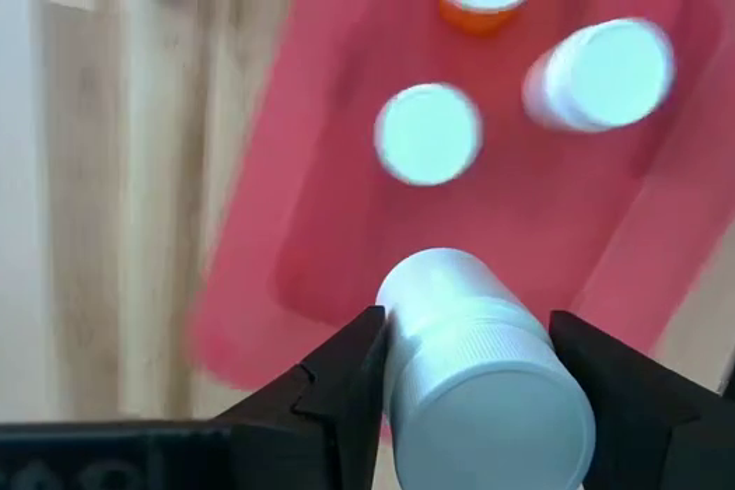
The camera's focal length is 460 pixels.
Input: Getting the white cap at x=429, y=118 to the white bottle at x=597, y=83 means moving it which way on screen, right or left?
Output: Right
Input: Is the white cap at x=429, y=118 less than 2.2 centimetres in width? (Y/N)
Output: N
